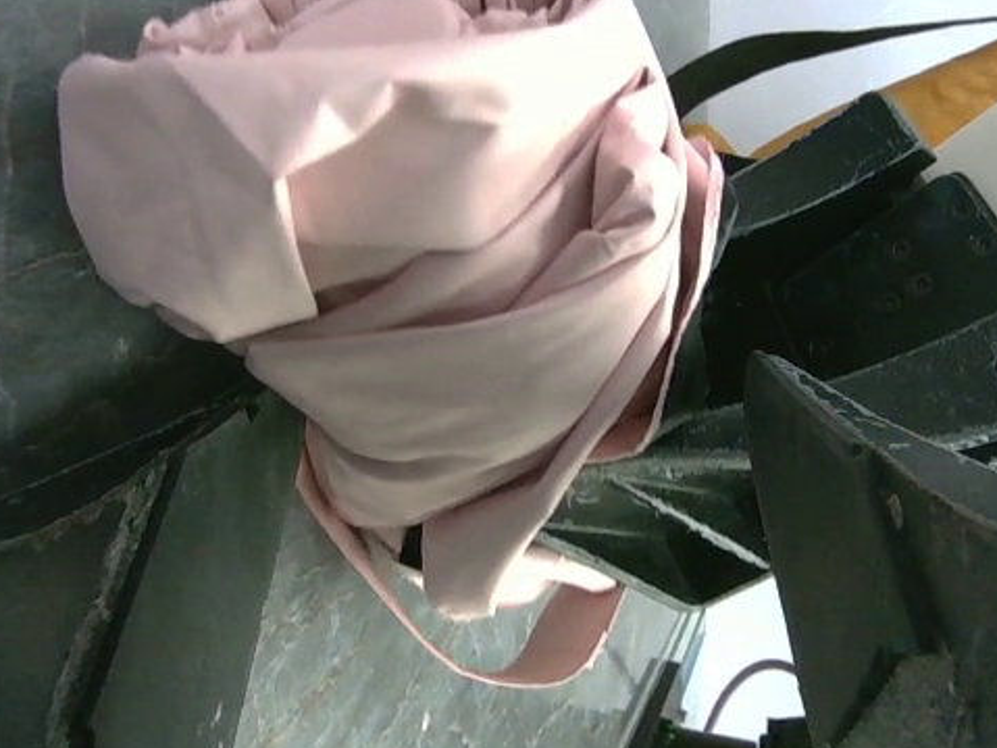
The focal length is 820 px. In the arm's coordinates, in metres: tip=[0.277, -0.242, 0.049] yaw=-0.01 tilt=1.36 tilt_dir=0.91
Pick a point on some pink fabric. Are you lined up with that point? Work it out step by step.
Pink fabric: pixel (402, 171)
Going straight down, the gripper lands at: (304, 377)
Offset right in the image ≈ -0.057 m, ignoring height (the point only appears right of the landing spot because of the viewpoint)
Offset up in the image ≈ 0.030 m
Image right, in the arm's axes = (cos(yaw), sin(yaw)) = (cos(-0.01), sin(-0.01)) = (1.000, -0.010)
Image up, in the arm's axes = (-sin(yaw), cos(yaw)) = (0.010, 1.000)
Move = offset right · image right + offset up · image up = -0.057 · (1.000, -0.010) + 0.030 · (0.010, 1.000) = (-0.057, 0.031) m
New position = tip + move = (0.277, -0.242) + (-0.057, 0.031) = (0.220, -0.211) m
Length of the move = √((-0.057)² + 0.031²) = 0.065 m
Lined up (within 0.02 m)? 0.065 ≥ 0.02, so no
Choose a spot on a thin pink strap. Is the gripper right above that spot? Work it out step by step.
Thin pink strap: pixel (573, 628)
Going straight down, the gripper lands at: (304, 377)
Offset right in the image ≈ 0.056 m
Offset up in the image ≈ -0.066 m
Image right, in the arm's axes = (cos(yaw), sin(yaw)) = (cos(-0.01), sin(-0.01)) = (1.000, -0.010)
Image up, in the arm's axes = (-sin(yaw), cos(yaw)) = (0.010, 1.000)
Move = offset right · image right + offset up · image up = 0.056 · (1.000, -0.010) + (-0.066) · (0.010, 1.000) = (0.055, -0.067) m
New position = tip + move = (0.277, -0.242) + (0.055, -0.067) = (0.332, -0.309) m
Length of the move = √(0.055² + (-0.067)²) = 0.087 m
Lined up (within 0.02 m)? 0.087 ≥ 0.02, so no
